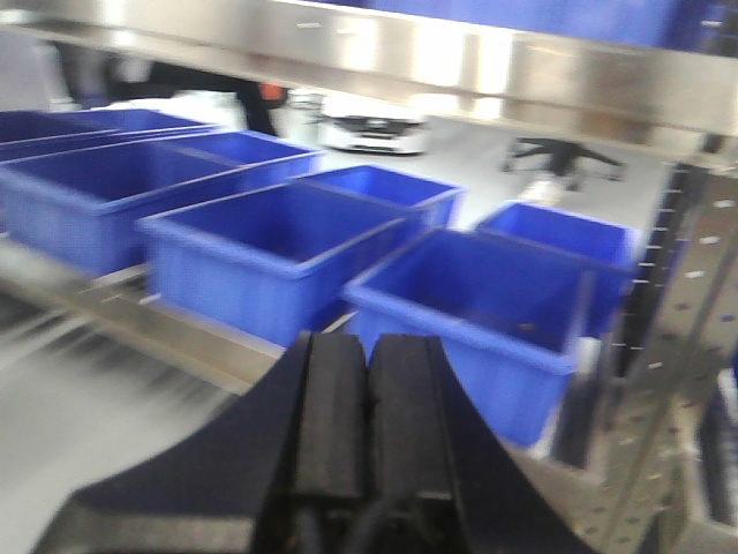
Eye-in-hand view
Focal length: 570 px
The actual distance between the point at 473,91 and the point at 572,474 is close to 57 cm.
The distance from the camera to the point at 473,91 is 64 cm.
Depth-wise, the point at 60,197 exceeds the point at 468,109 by 50 cm.
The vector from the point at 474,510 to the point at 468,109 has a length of 63 cm.
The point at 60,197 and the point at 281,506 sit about 124 cm from each other.
